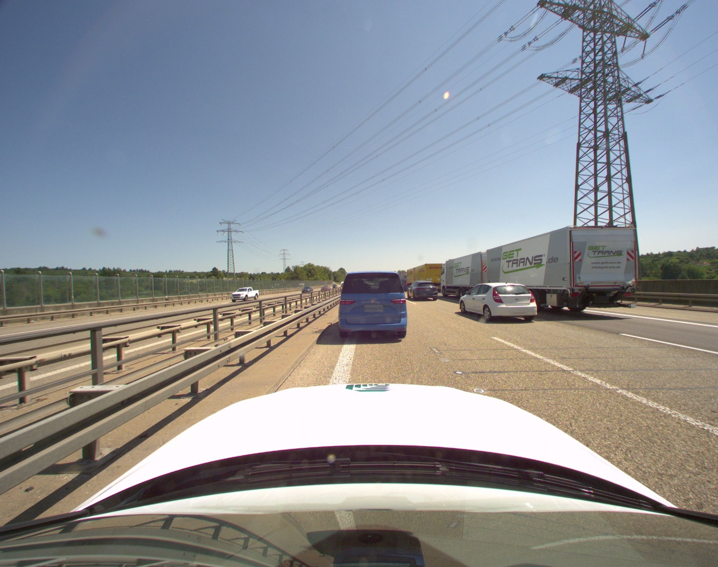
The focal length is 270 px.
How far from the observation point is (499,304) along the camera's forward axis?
9.84 m

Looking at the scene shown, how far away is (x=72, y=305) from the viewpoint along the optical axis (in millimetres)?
21527

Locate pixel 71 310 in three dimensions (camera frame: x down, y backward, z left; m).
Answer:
(2.15, -20.29, 22.08)

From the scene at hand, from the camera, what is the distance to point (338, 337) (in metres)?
7.51

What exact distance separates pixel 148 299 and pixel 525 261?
35.3 meters

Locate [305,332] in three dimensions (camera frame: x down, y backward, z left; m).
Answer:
(1.50, -8.08, 1.76)

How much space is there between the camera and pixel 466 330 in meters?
8.47

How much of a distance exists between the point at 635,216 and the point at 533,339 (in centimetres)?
5668

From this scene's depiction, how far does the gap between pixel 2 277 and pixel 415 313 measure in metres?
26.8

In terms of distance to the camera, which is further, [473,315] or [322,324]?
[473,315]

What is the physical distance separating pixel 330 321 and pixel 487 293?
20.5 feet

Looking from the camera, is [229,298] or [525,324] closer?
[525,324]

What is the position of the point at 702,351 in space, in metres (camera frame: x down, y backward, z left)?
(1.41, -5.53, -6.97)

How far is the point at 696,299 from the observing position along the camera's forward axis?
12834 millimetres

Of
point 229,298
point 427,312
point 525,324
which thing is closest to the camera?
point 525,324

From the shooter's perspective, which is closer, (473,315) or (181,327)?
(181,327)

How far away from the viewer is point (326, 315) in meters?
12.5

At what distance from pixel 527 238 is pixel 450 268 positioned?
12.5 meters

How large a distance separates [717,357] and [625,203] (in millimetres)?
54364

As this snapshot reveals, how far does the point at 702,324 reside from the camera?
29.7ft

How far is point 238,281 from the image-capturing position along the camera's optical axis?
49.7 meters

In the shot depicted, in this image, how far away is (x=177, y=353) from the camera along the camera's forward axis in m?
6.03

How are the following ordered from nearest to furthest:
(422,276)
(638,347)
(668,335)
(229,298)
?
1. (638,347)
2. (668,335)
3. (422,276)
4. (229,298)
